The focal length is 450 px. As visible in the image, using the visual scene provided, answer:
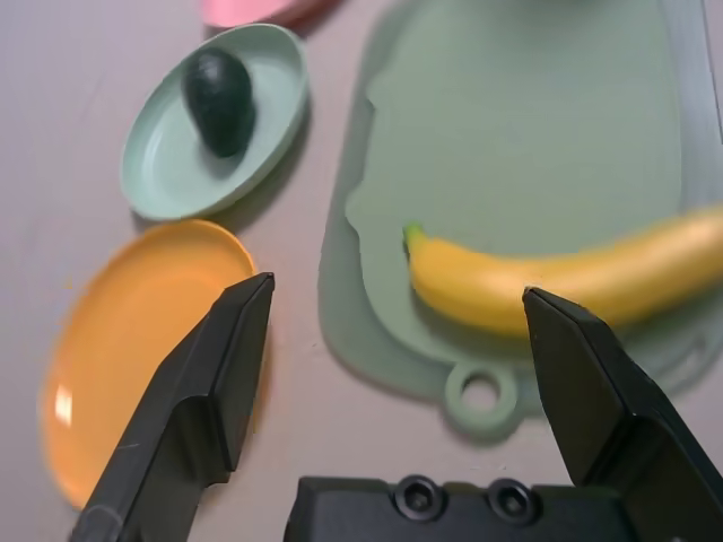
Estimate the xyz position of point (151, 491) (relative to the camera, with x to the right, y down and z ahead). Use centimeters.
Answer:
(-3.2, 3.3, 6.7)

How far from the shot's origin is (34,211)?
1.594ft

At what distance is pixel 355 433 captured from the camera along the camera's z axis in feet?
0.787

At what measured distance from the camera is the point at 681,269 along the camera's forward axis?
184 mm

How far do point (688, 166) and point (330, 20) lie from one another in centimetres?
30.6

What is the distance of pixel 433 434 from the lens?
22.2 centimetres

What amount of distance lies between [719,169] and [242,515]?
30.3 cm

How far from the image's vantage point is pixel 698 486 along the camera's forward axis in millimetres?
67

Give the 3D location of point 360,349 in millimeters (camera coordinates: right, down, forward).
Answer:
(0, 44, 257)

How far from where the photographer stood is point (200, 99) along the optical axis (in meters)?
0.348

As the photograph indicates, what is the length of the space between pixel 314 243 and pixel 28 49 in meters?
0.630

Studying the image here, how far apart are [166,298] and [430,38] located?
0.278 meters

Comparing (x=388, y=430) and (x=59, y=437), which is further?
(x=59, y=437)

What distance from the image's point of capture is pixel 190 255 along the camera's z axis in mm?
342

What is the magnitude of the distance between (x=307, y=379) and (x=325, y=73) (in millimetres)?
248

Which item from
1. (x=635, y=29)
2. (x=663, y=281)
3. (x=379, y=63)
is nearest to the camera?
(x=663, y=281)

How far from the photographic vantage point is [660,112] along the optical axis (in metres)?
0.232

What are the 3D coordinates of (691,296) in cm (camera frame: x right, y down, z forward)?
(14.7, 1.0, 19.6)

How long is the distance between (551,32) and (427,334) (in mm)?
209

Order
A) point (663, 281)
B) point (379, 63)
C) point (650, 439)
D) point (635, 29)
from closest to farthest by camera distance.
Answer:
point (650, 439), point (663, 281), point (635, 29), point (379, 63)

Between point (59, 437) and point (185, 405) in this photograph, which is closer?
point (185, 405)

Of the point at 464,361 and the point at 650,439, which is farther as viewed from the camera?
the point at 464,361

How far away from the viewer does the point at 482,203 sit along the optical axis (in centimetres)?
25.7
